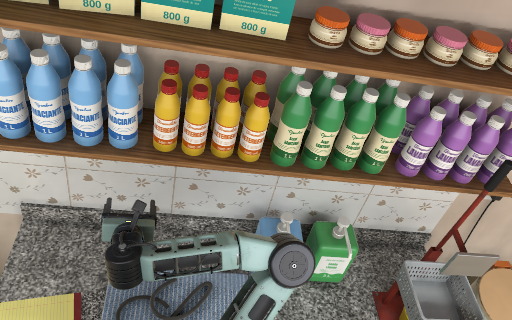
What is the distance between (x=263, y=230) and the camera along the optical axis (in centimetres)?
157.5

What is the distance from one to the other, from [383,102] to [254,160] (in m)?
0.400

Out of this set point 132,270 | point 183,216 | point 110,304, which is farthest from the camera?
point 183,216

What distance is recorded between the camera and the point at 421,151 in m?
1.317

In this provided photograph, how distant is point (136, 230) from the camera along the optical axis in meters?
0.985

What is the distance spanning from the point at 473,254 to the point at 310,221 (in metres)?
0.636

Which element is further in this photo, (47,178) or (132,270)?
(47,178)

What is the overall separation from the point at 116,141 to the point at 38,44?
0.331m

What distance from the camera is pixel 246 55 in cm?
103.2

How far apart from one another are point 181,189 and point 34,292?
576mm

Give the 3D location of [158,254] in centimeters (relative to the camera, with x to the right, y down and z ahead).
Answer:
(-19.3, 18.7, 91.0)

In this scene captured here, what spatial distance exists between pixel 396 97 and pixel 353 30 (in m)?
0.221

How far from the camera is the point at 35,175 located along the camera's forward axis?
1556mm

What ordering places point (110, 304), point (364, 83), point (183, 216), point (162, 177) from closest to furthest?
point (364, 83) → point (110, 304) → point (162, 177) → point (183, 216)

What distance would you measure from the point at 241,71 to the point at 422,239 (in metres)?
1.117

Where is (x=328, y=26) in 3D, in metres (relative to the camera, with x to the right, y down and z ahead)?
(0.169, -0.312, 1.076)

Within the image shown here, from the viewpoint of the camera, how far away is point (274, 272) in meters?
0.950

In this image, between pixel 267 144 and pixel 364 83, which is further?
pixel 267 144

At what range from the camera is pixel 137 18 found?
104.5 cm

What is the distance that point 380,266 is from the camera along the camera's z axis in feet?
6.017

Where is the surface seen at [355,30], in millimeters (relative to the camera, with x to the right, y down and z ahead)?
(242, -314, 1118)

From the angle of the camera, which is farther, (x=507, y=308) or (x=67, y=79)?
(x=507, y=308)

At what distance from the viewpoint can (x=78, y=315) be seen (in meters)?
1.456
